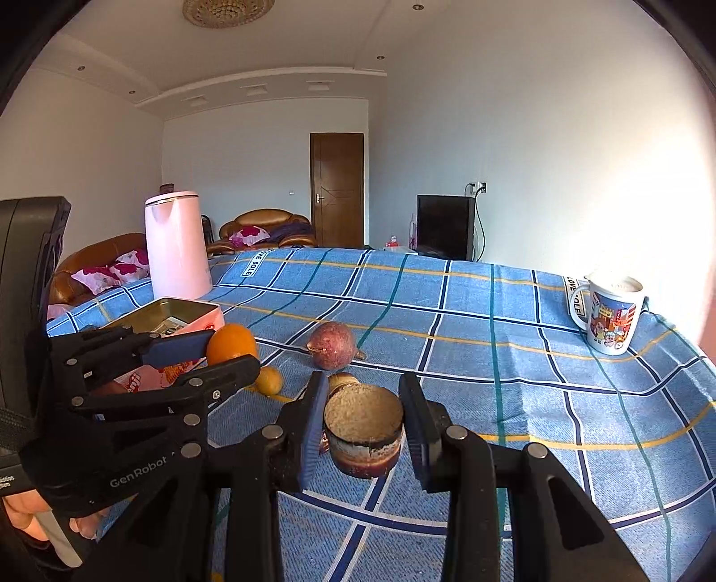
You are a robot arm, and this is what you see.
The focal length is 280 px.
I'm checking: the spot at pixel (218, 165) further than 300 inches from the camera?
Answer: no
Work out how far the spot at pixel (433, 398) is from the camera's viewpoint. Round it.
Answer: 9 inches
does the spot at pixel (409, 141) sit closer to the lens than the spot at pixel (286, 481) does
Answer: no
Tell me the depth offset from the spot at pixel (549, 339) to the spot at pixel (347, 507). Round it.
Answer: -7 inches
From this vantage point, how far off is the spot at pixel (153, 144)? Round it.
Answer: 112 inches
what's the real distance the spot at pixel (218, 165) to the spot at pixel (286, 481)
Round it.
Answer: 187 inches
